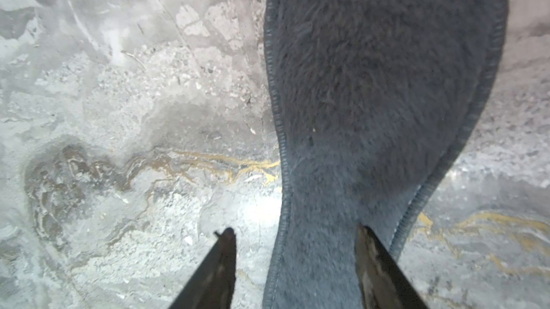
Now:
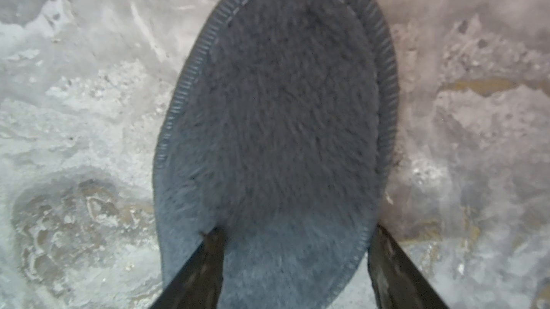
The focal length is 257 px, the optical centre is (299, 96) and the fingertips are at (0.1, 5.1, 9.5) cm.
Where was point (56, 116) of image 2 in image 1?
[42, 99]
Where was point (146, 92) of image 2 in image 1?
[91, 73]
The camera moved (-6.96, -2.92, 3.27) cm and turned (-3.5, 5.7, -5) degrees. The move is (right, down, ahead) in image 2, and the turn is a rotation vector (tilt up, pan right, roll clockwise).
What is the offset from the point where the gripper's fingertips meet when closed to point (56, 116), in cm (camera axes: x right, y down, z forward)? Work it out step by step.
Match in image 1: (42, 99)
Lens distortion: small
Without the rotation = (42, 99) rotated by (3.5, -5.7, 5) degrees = (-15, 56)
Shift in x = -15 - 56 = -71 px
Pixels from centre = -15 - 299 = -314 px
Depth = (focal length · move right - pixels from centre · move ahead) / shift = (257 · (-6.96) - (-314) · 3.27) / (-71) = (-1788.72 - (-1026.78)) / (-71) = -761.94 / (-71) = 10.7 cm
Right of the camera = (x - centre x) · depth / focal length = (56 - 299) · 10.7 / 257 = -10.1 cm
Down from the camera = (y - centre y) · depth / focal length = (116 - 96) · 10.7 / 257 = 0.8 cm
Offset = (right, down, depth) - fingertips = (-10.1, 0.8, 10.7) - (0.1, 5.1, 9.5) = (-10.2, -4.3, 1.2) cm
Between the fingers? no
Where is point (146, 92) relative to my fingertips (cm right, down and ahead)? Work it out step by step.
Match in image 1: (91, 73)
Lens distortion: small
Without the rotation = (91, 73) rotated by (3.5, -5.7, 5) degrees = (46, 33)
Shift in x = 46 - 146 = -100 px
Pixels from centre = 46 - 299 = -253 px
Depth = (focal length · move right - pixels from centre · move ahead) / shift = (257 · (-6.96) - (-253) · 3.27) / (-100) = (-1788.72 - (-827.31)) / (-100) = -961.41 / (-100) = 9.6 cm
Right of the camera = (x - centre x) · depth / focal length = (146 - 299) · 9.6 / 257 = -5.7 cm
Down from the camera = (y - centre y) · depth / focal length = (92 - 96) · 9.6 / 257 = -0.1 cm
Offset = (right, down, depth) - fingertips = (-5.7, -0.1, 9.6) - (0.1, 5.1, 9.5) = (-5.8, -5.2, 0.1) cm
Between the fingers? no
